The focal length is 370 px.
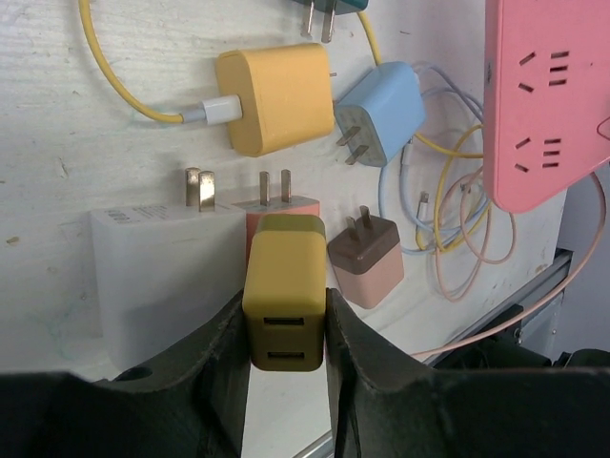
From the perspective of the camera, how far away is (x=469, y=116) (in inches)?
11.89

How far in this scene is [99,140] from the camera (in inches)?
5.38

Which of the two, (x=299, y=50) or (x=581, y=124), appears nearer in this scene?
(x=299, y=50)

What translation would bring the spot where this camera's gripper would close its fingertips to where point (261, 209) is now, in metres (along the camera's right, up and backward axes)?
(-0.014, 0.035, -0.020)

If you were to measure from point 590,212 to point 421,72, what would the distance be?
1.545ft

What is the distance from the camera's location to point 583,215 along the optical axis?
56.2 cm

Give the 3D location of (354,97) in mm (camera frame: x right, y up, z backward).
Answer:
(23, 71, -195)

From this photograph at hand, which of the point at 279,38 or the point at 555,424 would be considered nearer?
the point at 555,424

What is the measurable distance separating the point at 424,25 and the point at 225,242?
0.200 m

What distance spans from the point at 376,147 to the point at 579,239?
0.537 meters

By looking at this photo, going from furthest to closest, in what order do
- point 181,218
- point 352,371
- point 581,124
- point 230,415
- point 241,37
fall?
point 581,124 > point 241,37 > point 181,218 > point 230,415 > point 352,371

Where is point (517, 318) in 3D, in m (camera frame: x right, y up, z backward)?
(0.222, -0.093, -0.397)

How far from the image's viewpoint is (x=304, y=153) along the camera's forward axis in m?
0.200

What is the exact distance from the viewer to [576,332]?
24.03 inches

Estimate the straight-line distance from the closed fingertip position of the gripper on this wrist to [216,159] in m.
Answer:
0.070

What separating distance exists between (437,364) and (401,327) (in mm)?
94

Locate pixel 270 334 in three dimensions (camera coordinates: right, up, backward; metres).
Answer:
(-0.014, -0.034, -0.123)

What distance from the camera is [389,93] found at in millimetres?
194

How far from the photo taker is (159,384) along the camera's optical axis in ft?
0.214

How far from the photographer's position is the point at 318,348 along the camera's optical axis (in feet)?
0.415

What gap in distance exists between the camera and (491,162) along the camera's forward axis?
0.206m

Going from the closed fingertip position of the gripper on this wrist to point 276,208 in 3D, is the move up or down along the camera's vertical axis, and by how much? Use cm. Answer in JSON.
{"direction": "up", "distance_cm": 3.5}

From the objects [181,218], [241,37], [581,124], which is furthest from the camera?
[581,124]

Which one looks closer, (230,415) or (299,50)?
(230,415)

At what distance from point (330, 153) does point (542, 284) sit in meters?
0.479

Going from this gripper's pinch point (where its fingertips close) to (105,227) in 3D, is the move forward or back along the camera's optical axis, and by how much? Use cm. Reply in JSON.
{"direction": "back", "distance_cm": 2.4}
